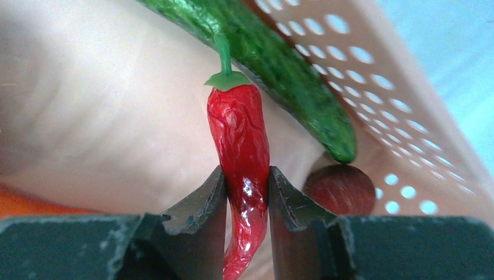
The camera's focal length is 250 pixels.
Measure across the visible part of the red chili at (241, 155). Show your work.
True size ≈ 2.4 cm
Endpoints: (219, 158), (268, 153)
Apparent size = sqrt((268 - 219)^2 + (158 - 153)^2) = 49 px
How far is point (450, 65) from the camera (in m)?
0.184
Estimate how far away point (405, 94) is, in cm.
9.3
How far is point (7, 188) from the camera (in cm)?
14.8
